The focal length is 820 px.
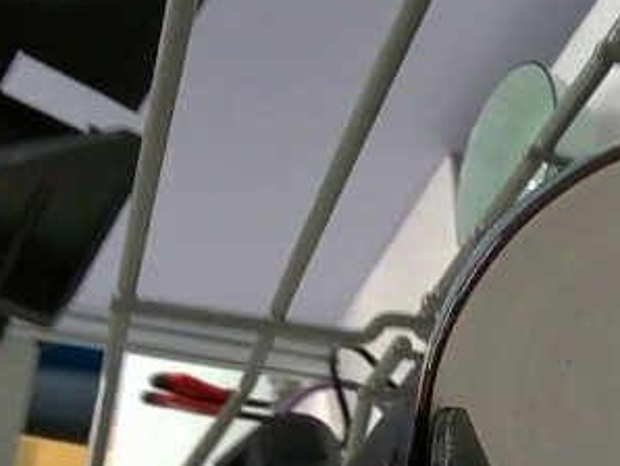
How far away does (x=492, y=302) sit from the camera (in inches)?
5.72

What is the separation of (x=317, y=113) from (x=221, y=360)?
1.023 feet

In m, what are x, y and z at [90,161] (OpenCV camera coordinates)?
(-0.069, -0.022, 0.283)

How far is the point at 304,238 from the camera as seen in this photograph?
188 mm

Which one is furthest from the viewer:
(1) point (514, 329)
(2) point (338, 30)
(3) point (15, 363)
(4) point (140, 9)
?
(3) point (15, 363)

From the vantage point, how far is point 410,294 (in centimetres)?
68.0

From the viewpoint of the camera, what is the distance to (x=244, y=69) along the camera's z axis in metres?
0.626

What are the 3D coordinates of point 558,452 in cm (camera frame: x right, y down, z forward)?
(5.0, 4.4, 15.7)

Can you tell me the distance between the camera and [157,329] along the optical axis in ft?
2.703

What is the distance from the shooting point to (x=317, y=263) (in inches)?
31.28

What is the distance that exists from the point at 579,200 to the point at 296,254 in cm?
7.3

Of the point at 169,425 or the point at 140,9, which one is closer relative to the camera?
the point at 140,9

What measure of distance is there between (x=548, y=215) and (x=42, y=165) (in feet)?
0.625

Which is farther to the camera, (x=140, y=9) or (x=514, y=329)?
(x=140, y=9)

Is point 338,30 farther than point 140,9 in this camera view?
Yes

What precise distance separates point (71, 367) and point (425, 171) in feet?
7.073

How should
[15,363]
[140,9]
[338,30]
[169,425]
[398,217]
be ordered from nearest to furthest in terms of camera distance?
[140,9] → [338,30] → [398,217] → [15,363] → [169,425]

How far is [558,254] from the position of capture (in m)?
0.147

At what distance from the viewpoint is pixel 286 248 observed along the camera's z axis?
77.3cm

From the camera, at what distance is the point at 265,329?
0.216 m

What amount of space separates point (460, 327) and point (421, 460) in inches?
1.16

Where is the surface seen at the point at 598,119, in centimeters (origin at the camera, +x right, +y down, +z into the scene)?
(16.5, -6.6, 45.9)
